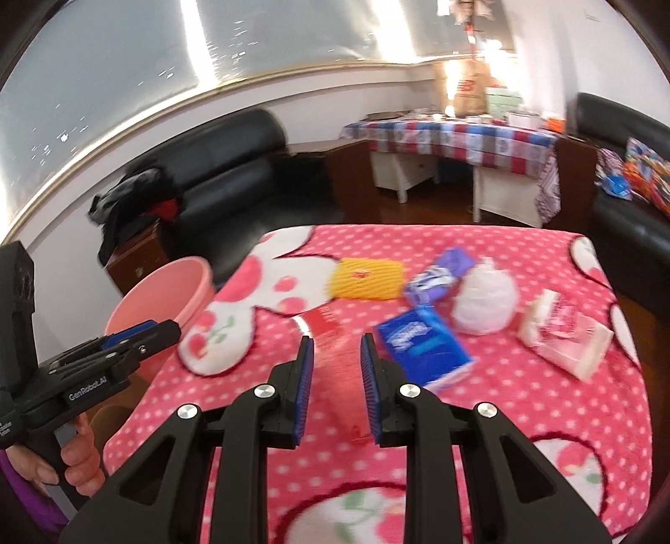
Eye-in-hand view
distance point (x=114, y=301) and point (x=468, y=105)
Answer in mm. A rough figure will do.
2358mm
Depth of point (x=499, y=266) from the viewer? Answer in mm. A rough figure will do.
263mm
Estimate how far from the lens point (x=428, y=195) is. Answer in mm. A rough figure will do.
1606mm
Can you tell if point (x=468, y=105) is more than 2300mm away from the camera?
no
